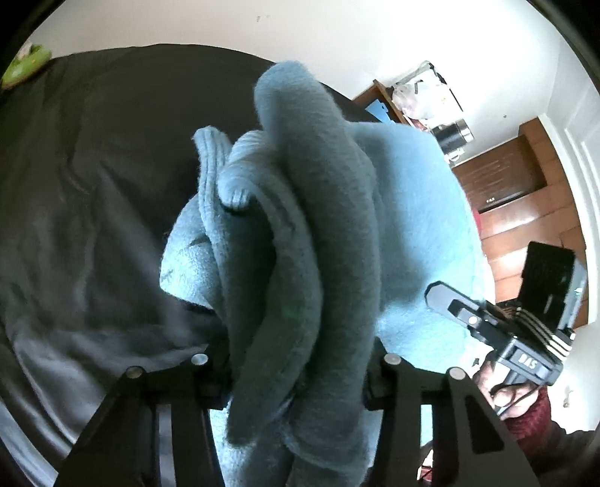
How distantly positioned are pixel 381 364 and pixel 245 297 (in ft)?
0.195

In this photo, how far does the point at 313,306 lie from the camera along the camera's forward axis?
0.071 metres

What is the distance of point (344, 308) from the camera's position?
0.236ft

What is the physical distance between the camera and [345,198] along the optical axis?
0.238ft

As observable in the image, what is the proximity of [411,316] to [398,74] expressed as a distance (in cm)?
185.8

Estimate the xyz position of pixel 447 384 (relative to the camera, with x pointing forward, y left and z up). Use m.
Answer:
(0.060, -0.055, -0.047)

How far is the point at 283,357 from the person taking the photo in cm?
6.8

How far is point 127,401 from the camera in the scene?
47mm

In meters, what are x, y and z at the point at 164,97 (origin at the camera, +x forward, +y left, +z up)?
(0.133, 0.106, 0.128)

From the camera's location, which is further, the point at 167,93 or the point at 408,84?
the point at 408,84

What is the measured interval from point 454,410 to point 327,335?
5.2cm

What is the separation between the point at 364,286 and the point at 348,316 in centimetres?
1.1

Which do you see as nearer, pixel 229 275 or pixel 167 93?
pixel 229 275

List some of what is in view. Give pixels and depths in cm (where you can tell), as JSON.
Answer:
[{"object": "small green toy", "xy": [24, 66]}, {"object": "wooden cabinet", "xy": [506, 180]}, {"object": "blue knitted garment", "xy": [300, 232]}, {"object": "metal pot", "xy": [452, 135], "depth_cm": 42.1}, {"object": "dark bed cover", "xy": [94, 180]}]

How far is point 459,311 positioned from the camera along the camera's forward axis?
12.7 cm

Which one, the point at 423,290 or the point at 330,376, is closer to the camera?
the point at 330,376

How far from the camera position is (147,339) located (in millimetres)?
92

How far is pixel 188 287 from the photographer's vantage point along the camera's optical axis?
3.89 inches
